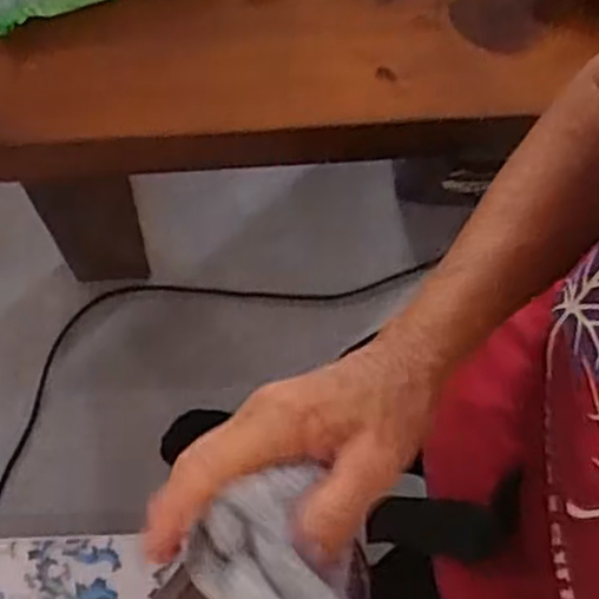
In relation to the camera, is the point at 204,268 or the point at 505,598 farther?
the point at 204,268

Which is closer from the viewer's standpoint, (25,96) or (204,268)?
(25,96)

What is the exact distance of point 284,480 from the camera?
34.4 centimetres

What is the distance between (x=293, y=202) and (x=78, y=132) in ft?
2.419

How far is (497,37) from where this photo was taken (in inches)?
24.96

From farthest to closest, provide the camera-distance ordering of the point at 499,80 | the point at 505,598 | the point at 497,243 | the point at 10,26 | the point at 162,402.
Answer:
the point at 162,402, the point at 499,80, the point at 10,26, the point at 505,598, the point at 497,243

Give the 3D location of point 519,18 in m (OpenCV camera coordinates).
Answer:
(0.163, -0.212, 0.636)

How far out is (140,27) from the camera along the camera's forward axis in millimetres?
583

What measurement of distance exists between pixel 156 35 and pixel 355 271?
0.777 m

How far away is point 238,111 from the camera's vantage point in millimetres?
590

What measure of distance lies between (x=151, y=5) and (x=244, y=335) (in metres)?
0.771

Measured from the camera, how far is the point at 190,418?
127.1 centimetres

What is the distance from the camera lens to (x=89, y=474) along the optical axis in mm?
1250

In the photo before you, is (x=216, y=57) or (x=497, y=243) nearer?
(x=497, y=243)

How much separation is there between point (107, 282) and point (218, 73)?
0.727m

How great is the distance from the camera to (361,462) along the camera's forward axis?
349mm

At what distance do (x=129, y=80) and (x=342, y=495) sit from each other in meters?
0.360

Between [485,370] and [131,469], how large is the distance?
89.5 cm

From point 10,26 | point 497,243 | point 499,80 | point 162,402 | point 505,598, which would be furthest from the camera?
point 162,402

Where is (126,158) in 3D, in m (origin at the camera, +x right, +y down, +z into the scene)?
(-0.129, -0.105, 0.603)

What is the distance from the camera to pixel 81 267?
1242 mm

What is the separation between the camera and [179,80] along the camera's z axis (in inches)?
23.01

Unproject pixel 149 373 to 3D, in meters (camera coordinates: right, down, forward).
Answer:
(-0.234, 0.114, 1.277)
